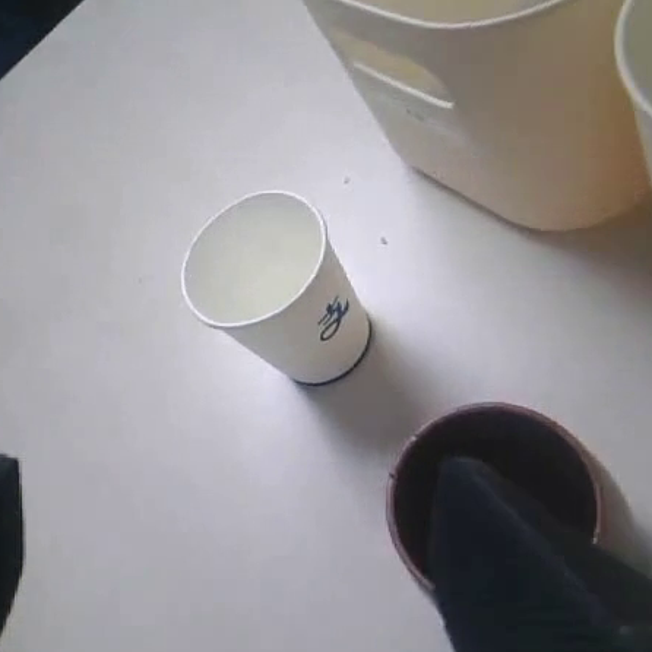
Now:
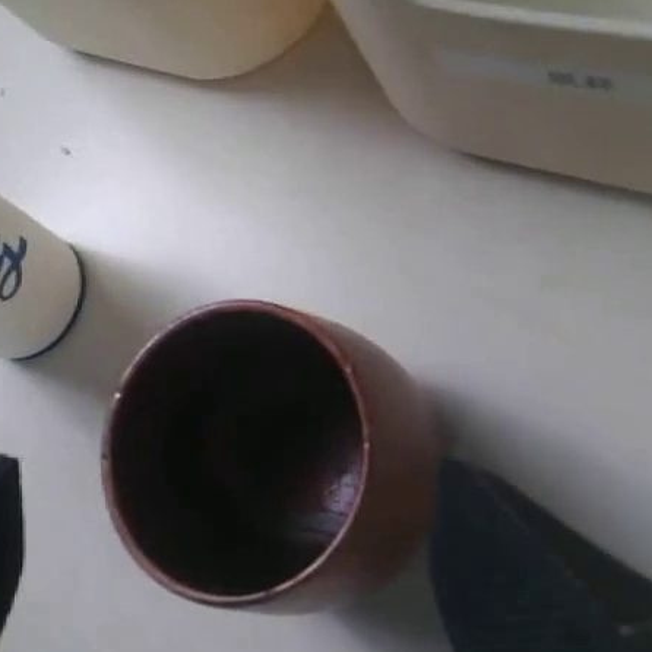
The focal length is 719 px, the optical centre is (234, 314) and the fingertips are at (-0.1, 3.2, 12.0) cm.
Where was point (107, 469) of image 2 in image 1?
[391, 485]
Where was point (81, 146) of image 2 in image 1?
[396, 241]
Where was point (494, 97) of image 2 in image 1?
out of view
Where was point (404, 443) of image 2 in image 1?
[615, 547]
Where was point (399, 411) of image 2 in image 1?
[617, 527]
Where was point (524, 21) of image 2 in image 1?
out of view
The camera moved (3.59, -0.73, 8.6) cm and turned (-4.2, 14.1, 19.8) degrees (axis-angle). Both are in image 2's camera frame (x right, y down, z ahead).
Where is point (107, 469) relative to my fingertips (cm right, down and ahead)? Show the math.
Match in image 1: (391, 485)
Lens distortion: small
Without the rotation = (391, 485) rotated by (4.2, -14.1, -19.8) degrees = (252, 396)
Disparity in x = 252 - 107 = 145 px
Pixels from centre = 252 - 234 = 18 px
Depth = (focal length * move right - pixels from centre * move ahead) / disparity = (719 * 3.59 - 18 * 8.6) / 145 = (2581.21 - 154.8) / 145 = 2426.41 / 145 = 16.7 cm
Right of the camera = (x - centre x) * depth / focal length = (107 - 234) * 16.7 / 719 = -2.9 cm
Down from the camera = (y - centre y) * depth / focal length = (469 - 314) * 16.7 / 719 = 3.6 cm
From the fingertips = (right, down, depth) - fingertips = (-2.9, 3.6, 16.7) - (-0.1, 3.2, 12.0) = (-2.8, 0.4, 4.7) cm
Between the fingers? no
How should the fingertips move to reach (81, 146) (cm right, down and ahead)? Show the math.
Match in image 1: (396, 241)
Lens distortion: small
Without the rotation = (396, 241) rotated by (4.2, -14.1, -19.8) degrees = (178, 170)
Disparity in x = 178 - 81 = 97 px
Pixels from centre = 178 - 234 = -56 px
Depth = (focal length * move right - pixels from centre * move ahead) / disparity = (719 * 3.59 - (-56) * 8.6) / 97 = (2581.21 - (-481.6)) / 97 = 3062.81 / 97 = 31.6 cm
Right of the camera = (x - centre x) * depth / focal length = (81 - 234) * 31.6 / 719 = -6.7 cm
Down from the camera = (y - centre y) * depth / focal length = (146 - 314) * 31.6 / 719 = -7.4 cm
From the fingertips = (right, down, depth) - fingertips = (-6.7, -7.4, 31.6) - (-0.1, 3.2, 12.0) = (-6.6, -10.6, 19.6) cm
Between the fingers? no
